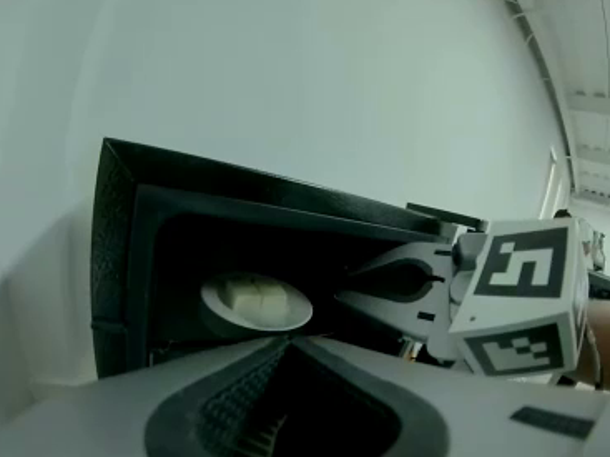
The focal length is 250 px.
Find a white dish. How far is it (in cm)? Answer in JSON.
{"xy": [253, 299], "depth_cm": 29.1}
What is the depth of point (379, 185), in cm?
85.6
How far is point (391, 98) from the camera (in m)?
0.793
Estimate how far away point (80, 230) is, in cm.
47.1
